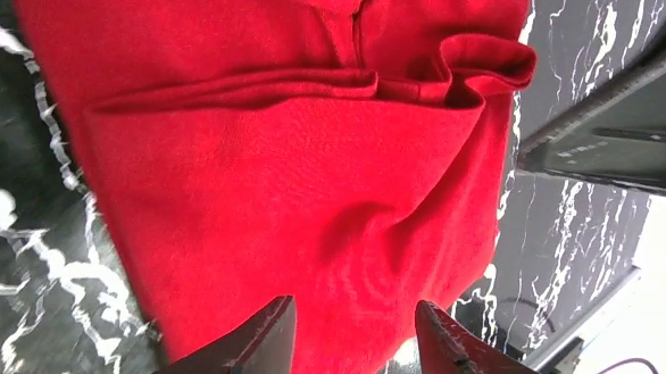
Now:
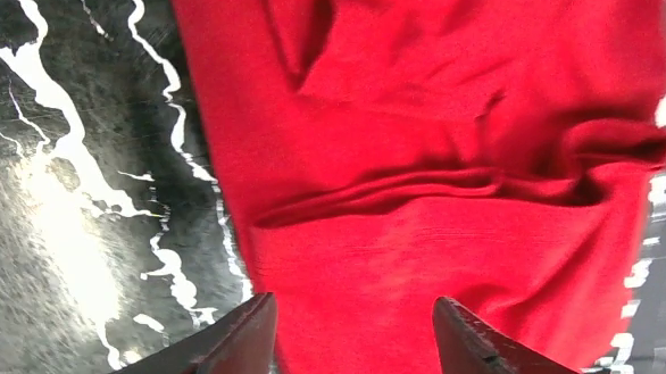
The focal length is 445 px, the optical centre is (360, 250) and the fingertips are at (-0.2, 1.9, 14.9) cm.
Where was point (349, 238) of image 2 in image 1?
[216, 138]
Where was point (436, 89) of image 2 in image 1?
out of view
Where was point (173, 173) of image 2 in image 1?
out of view
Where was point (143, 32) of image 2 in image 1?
out of view
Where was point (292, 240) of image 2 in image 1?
[145, 136]
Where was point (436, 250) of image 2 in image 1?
[315, 161]
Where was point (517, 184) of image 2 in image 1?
[397, 87]
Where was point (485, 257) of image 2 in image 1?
[366, 170]
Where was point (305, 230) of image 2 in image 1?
[161, 125]
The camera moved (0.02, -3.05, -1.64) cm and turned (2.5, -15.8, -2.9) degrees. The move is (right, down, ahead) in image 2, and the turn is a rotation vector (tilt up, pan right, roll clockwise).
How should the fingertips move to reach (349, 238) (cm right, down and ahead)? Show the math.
Same point in image 1: (216, 138)
Lens distortion: small
Corrected for the turn = (216, 138) rotated by (-2.5, 15.8, 2.9) degrees = (349, 159)
Parallax in y = 159 − 238 = -79 px
Pixels from centre = 159 − 250 = -91 px
Depth = (focal length × move down − pixels from centre × move ahead) ÷ parallax = (445 × (-3.05) − (-91) × (-1.64)) ÷ (-79) = (-1357.25 − 149.24) ÷ (-79) = -1506.49 ÷ (-79) = 19.1 cm
Right of the camera = (x − centre x) × depth ÷ focal length = (349 − 360) × 19.1 ÷ 445 = -0.5 cm
Down from the camera = (y − centre y) × depth ÷ focal length = (238 − 250) × 19.1 ÷ 445 = -0.5 cm
From the fingertips = (right, down, depth) − fingertips = (-0.5, -0.5, 19.1) − (-0.2, 1.9, 14.9) = (-0.3, -2.4, 4.2) cm
Would closing now pinch that exact spot? no
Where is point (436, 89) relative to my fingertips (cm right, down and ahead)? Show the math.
Same point in image 1: out of view, so can't triangulate
Depth ≈ 18.4 cm
Right of the camera = (x − centre x) × depth ÷ focal length = (436 − 360) × 18.4 ÷ 445 = 3.1 cm
Down from the camera = (y − centre y) × depth ÷ focal length = (89 − 250) × 18.4 ÷ 445 = -6.7 cm
From the fingertips = (right, down, depth) − fingertips = (3.1, -6.7, 18.4) − (-0.2, 1.9, 14.9) = (3.3, -8.6, 3.5) cm
Would closing now pinch that exact spot? no
